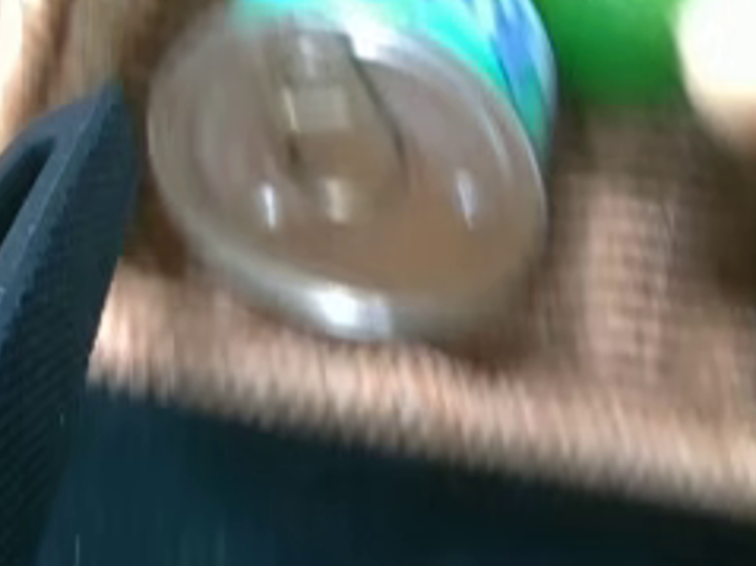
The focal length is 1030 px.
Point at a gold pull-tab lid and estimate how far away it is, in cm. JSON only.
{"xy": [346, 156], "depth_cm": 15.1}
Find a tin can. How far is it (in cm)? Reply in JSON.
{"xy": [352, 93], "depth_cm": 14.8}
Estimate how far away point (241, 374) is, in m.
0.143
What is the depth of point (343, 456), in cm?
20.9
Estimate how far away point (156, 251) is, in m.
0.198
